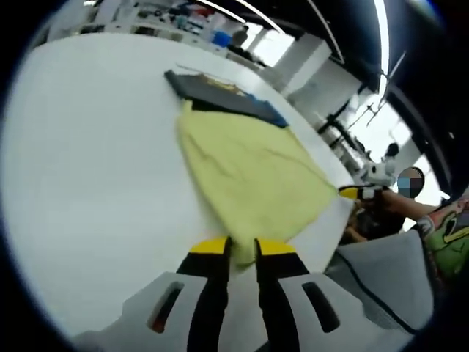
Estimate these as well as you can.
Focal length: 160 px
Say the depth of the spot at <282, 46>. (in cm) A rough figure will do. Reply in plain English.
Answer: The spot at <282, 46> sits 378 cm from the camera.
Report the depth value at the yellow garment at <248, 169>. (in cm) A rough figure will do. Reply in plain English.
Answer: Looking through the camera, the yellow garment at <248, 169> is about 21 cm away.
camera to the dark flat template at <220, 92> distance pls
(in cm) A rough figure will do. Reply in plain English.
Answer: The distance from the camera to the dark flat template at <220, 92> is 33 cm.
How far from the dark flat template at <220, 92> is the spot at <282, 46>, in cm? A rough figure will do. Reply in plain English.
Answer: From the spot at <282, 46> to the dark flat template at <220, 92> it is 544 cm.
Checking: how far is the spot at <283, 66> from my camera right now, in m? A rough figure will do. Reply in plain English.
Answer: The spot at <283, 66> appears at a camera distance of 3.51 m.
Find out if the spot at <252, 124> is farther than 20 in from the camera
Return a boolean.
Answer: false
